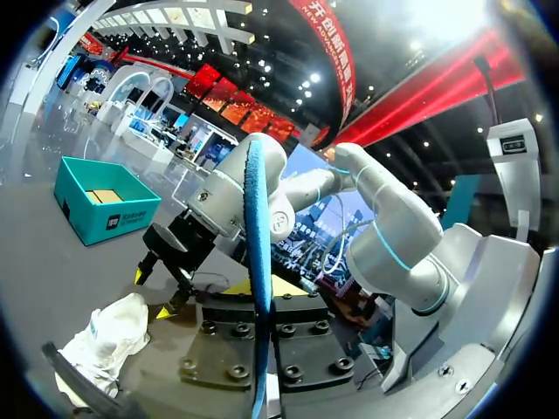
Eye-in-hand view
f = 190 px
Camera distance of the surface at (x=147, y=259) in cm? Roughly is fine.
roughly 29 centimetres
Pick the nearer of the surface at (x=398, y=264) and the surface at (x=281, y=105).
the surface at (x=398, y=264)
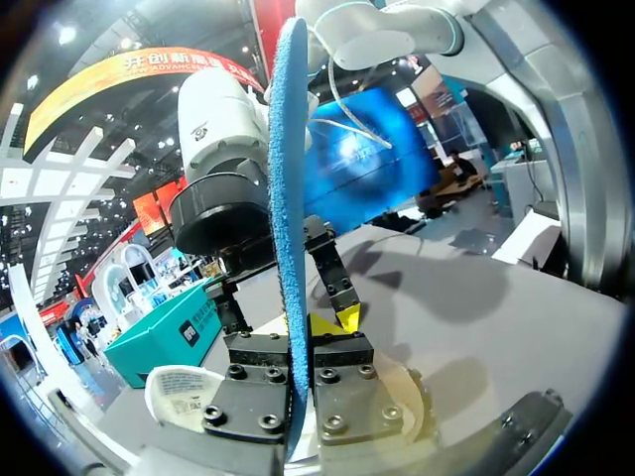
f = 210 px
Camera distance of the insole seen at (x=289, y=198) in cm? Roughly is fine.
roughly 6 centimetres
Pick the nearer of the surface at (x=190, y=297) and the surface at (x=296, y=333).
the surface at (x=296, y=333)
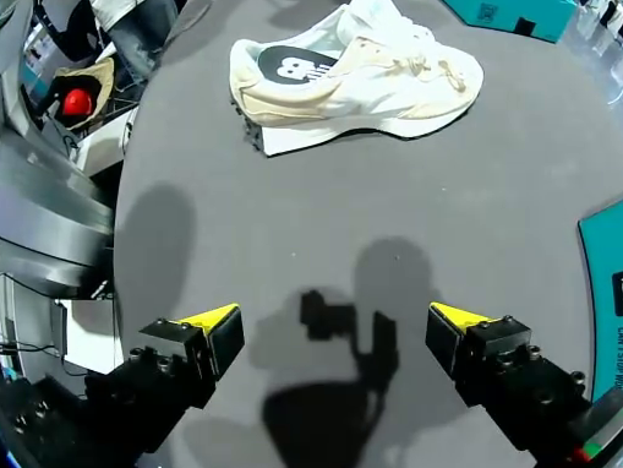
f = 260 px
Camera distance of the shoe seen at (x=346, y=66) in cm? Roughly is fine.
roughly 18 centimetres
